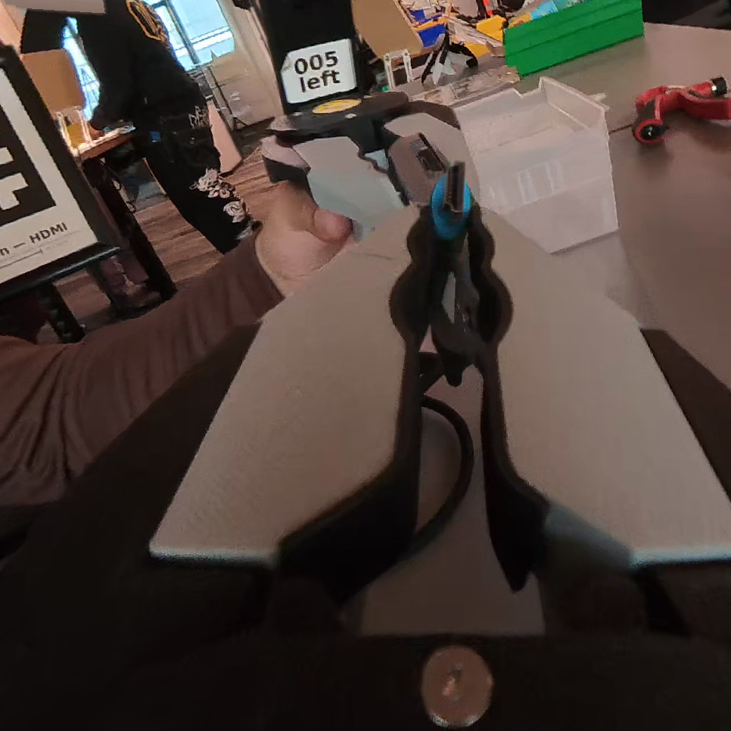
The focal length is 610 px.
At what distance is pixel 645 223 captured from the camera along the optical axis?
0.450 meters

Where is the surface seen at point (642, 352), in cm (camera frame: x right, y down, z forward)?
(4.2, -0.2, 8.6)

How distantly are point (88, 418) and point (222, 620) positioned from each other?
0.433m

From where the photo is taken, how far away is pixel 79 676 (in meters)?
0.063

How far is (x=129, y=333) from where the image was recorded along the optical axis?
457 mm

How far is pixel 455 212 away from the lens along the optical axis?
13.2 cm

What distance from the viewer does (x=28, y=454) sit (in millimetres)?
478

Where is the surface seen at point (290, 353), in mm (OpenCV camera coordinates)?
(-10, -3, 93)

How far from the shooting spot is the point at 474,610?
0.257 metres

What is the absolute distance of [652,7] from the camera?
1.744 meters

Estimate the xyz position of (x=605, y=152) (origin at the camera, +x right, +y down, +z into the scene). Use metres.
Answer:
(0.183, -0.162, 0.418)

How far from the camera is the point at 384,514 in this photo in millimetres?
74

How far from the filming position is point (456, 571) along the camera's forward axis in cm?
27.6
